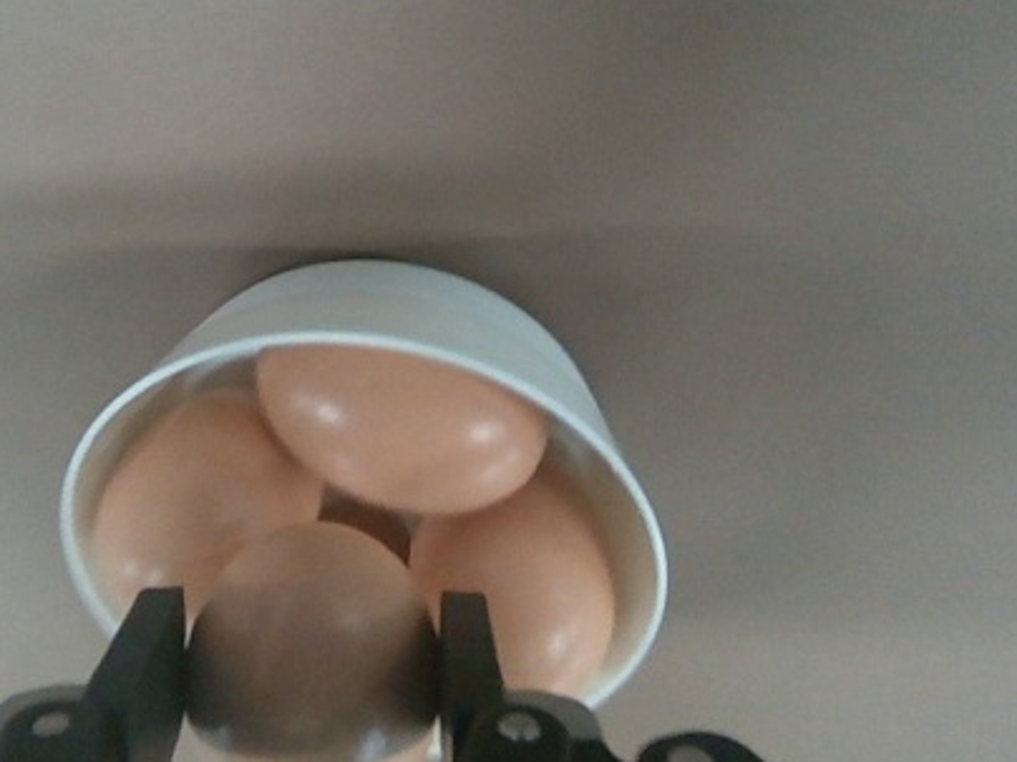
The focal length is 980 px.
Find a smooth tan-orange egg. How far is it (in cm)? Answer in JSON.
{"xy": [210, 481], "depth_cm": 18.7}
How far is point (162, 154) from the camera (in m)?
0.20
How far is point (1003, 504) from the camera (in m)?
0.23
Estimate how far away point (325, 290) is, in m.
0.19
